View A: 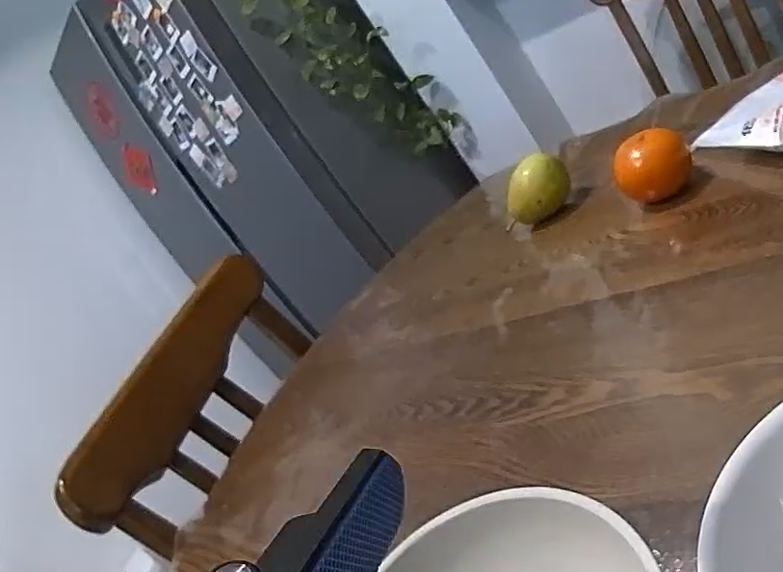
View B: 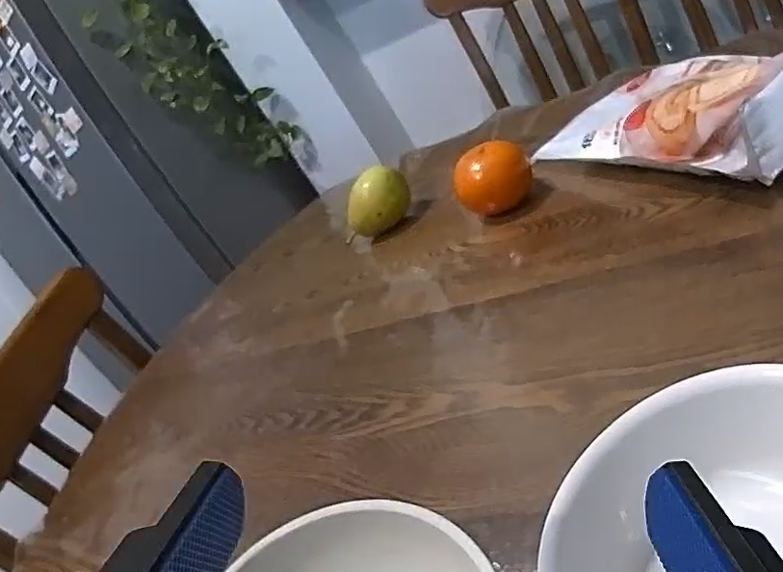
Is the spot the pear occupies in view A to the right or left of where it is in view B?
right
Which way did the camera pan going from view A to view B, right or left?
right
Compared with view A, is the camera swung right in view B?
yes
